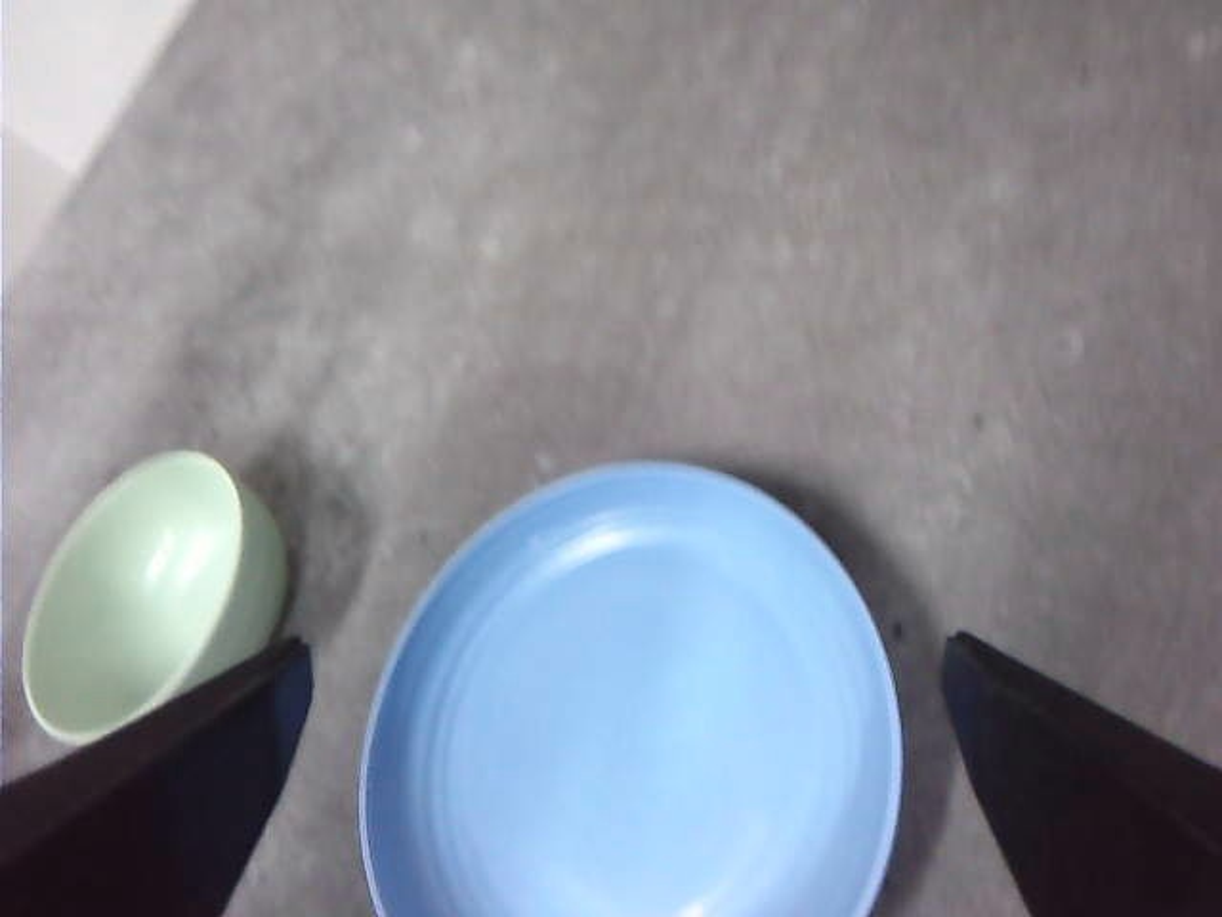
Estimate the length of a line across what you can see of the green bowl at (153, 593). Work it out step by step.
Real size ~ 14.7 cm
Edges: (23, 653), (273, 518)
Size in pixels = sqrt((273 - 23)**2 + (653 - 518)**2) = 284 px
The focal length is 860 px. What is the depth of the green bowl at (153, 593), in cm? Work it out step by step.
Distance = focal length * real size / size in pixels = 860 * 14.7 / 284 = 44.5 cm
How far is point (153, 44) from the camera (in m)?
0.823
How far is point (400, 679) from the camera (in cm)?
33.0
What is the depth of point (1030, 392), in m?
0.304
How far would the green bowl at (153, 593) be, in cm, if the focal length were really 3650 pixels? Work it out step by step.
Distance = focal length * real size / size in pixels = 3650 * 14.7 / 284 = 188.9 cm
